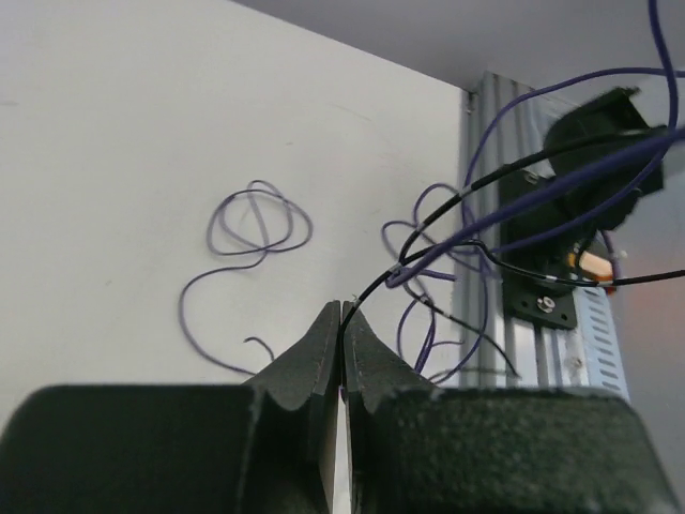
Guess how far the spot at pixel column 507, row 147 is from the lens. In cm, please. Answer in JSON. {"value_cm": 52.2}
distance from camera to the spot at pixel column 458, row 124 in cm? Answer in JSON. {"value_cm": 52.2}
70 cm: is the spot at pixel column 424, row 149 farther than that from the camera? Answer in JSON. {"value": false}
